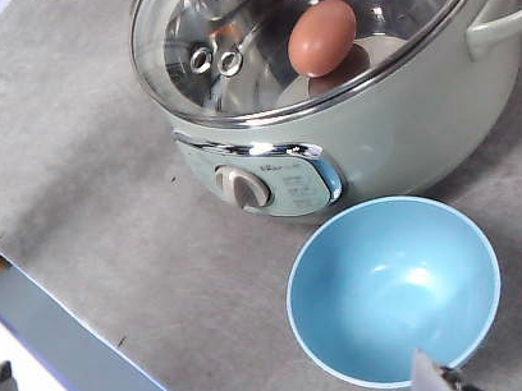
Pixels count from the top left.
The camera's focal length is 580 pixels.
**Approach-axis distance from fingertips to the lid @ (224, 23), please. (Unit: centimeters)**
36.4cm

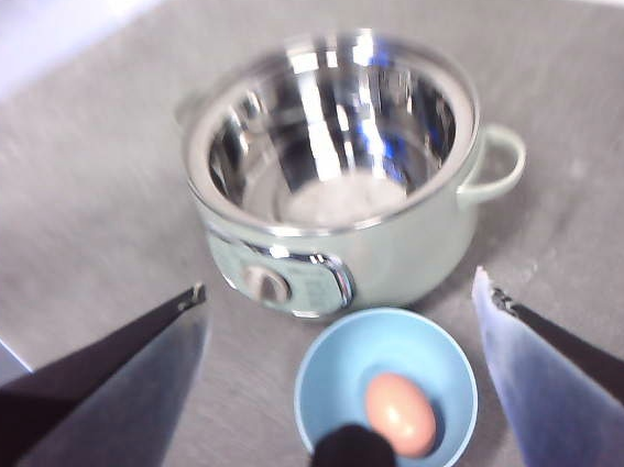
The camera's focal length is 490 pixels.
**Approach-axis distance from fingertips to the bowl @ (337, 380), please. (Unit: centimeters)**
18.1cm

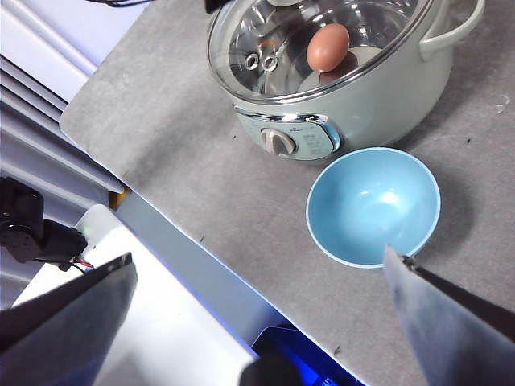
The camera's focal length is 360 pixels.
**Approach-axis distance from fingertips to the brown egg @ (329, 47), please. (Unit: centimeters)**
31.6cm

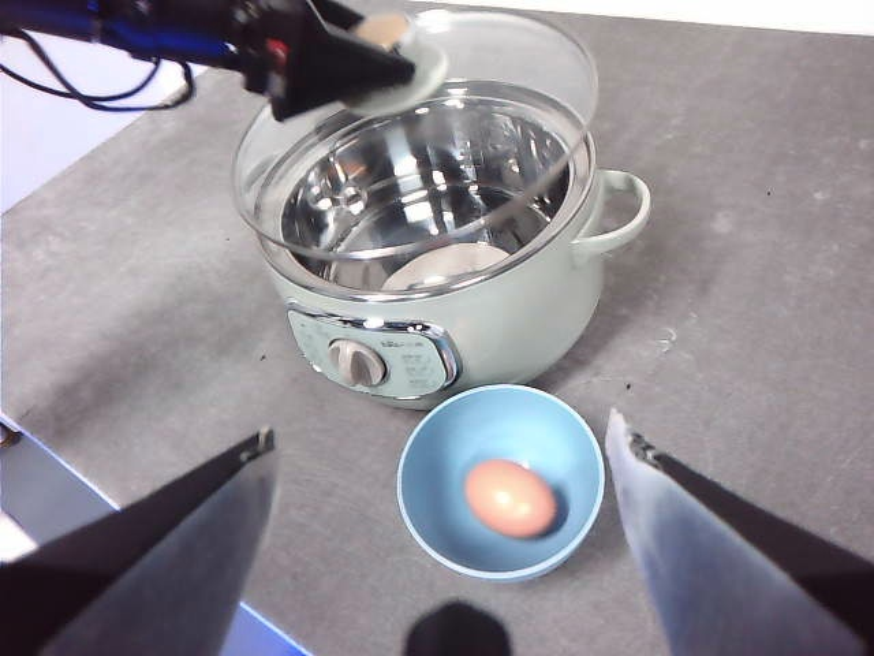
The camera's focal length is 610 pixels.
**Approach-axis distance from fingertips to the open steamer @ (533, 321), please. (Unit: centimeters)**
24.5cm

